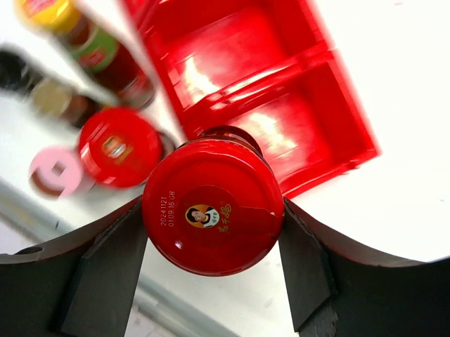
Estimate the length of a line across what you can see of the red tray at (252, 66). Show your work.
Physical size ~ 17.5 cm
Edge pixels: (176, 113), (327, 44)
Apparent size = sqrt((327 - 176)**2 + (113 - 44)**2) = 166 px
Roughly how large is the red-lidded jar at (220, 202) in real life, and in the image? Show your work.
Physical size ~ 6.3 cm
Edge pixels: (152, 240), (273, 174)
Apparent size = sqrt((273 - 152)**2 + (240 - 174)**2) = 138 px
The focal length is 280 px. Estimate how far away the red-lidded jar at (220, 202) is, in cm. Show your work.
Depth = focal length * physical size / apparent size = 280 * 6.3 / 138 = 12.8 cm
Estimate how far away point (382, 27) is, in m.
0.359
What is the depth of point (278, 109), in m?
0.353
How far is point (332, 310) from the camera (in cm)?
7.4
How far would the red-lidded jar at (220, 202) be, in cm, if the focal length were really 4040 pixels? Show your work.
Depth = focal length * physical size / apparent size = 4040 * 6.3 / 138 = 184.4 cm
